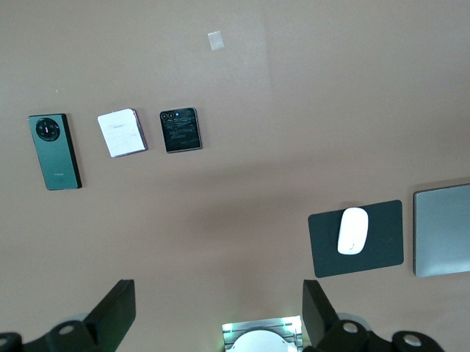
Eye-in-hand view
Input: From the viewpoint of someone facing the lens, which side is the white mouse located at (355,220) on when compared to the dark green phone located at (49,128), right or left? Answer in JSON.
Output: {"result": "left"}
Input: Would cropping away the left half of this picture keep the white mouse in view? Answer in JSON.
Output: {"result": "yes"}
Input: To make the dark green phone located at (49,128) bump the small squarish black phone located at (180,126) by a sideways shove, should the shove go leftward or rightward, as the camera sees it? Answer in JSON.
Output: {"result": "rightward"}
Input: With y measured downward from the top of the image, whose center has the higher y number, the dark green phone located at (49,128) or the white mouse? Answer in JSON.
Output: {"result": "the white mouse"}
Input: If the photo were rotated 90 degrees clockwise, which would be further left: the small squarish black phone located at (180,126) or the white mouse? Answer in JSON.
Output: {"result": "the white mouse"}
